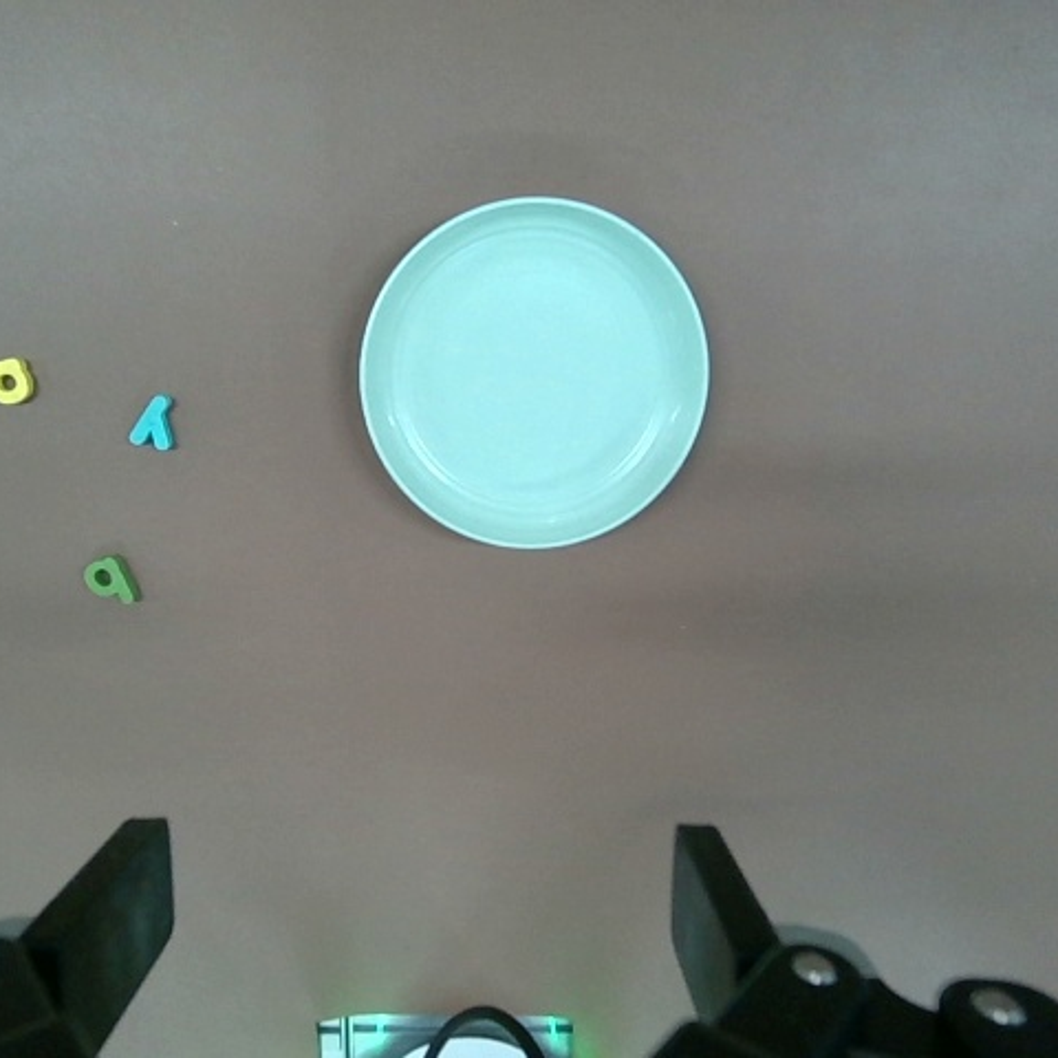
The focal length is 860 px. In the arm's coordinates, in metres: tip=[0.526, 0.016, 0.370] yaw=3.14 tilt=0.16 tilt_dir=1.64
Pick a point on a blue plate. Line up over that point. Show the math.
Blue plate: at (536, 369)
Where the gripper would land: (454, 466)
Gap right in the image ≈ 0.050 m
Gap up in the image ≈ 0.058 m
Image right, in the arm's axes = (cos(yaw), sin(yaw)) = (cos(3.14), sin(3.14)) = (-1.000, 0.002)
Image up, in the arm's axes = (-sin(yaw), cos(yaw)) = (-0.002, -1.000)
Move = gap right × image right + gap up × image up = 0.050 × (-1.000, 0.002) + 0.058 × (-0.002, -1.000) = (-0.050, -0.058) m
Goal = tip + move = (0.526, 0.016) + (-0.050, -0.058) = (0.476, -0.042) m
Distance to move = √((-0.050)² + (-0.058)²) = 0.077 m
Lined up before moving (within 0.02 m)? 0.077 ≥ 0.02, so no
